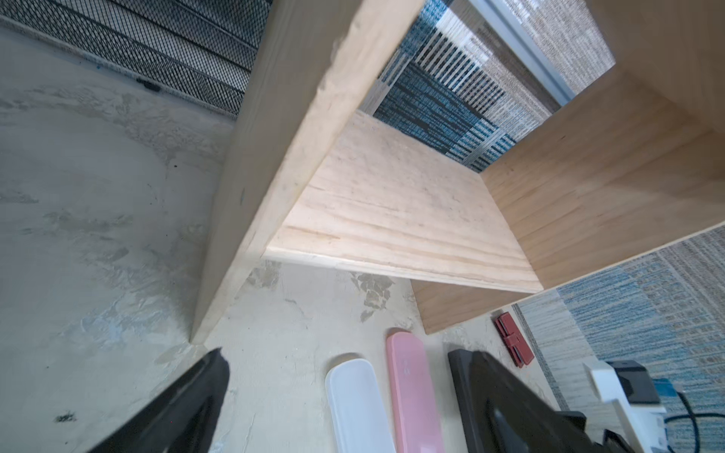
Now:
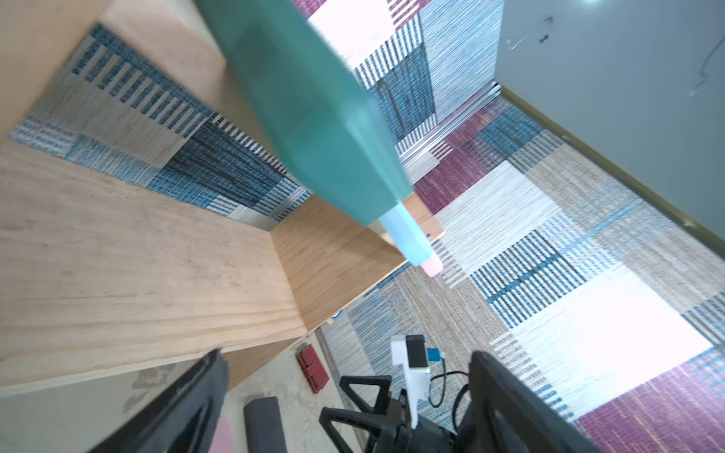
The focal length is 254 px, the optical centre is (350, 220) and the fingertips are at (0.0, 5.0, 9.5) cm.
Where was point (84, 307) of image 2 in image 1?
[370, 211]
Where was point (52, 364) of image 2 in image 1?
[364, 251]
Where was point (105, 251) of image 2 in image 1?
[371, 170]
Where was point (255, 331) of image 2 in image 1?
[494, 272]
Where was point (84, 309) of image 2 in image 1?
[371, 213]
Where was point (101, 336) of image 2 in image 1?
[386, 239]
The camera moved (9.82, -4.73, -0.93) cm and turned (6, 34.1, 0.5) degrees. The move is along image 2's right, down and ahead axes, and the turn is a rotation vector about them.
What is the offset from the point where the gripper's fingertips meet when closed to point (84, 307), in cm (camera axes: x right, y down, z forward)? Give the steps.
Same point in image 1: (370, 211)
Lens distortion: small
With the camera's turn undone = (370, 211) rotated by (-6, -34.1, -0.5) degrees = (205, 240)
Shift in x = 205 - 84 = 121 px
Pixels from centre = 205 - 350 = -145 px
Depth = (focal length * move right - pixels from centre * move ahead) / shift = (254 * 9.82 - (-145) * (-0.93)) / 121 = (2494.28 - 134.85) / 121 = 2359.43 / 121 = 19.5 cm
Right of the camera: about -20.5 cm
Down from the camera: about 6.3 cm
Offset = (right, down, depth) - fingertips = (-20.5, 6.3, 19.5) - (0.0, 5.0, 9.5) = (-20.5, 1.3, 10.0) cm
Between the fingers? no
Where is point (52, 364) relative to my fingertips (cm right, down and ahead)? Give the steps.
Same point in image 1: (364, 251)
Lens distortion: small
With the camera's turn undone = (364, 251) rotated by (-6, -34.1, -0.5) degrees = (197, 287)
Shift in x = 197 - 52 = 145 px
Pixels from centre = 197 - 350 = -153 px
Depth = (focal length * move right - pixels from centre * move ahead) / shift = (254 * 9.82 - (-153) * (-0.93)) / 145 = (2494.28 - 142.29) / 145 = 2351.99 / 145 = 16.2 cm
Right of the camera: about -19.1 cm
Down from the camera: about 8.7 cm
Offset = (right, down, depth) - fingertips = (-19.1, 8.7, 16.2) - (0.0, 5.0, 9.5) = (-19.1, 3.7, 6.7) cm
Between the fingers? no
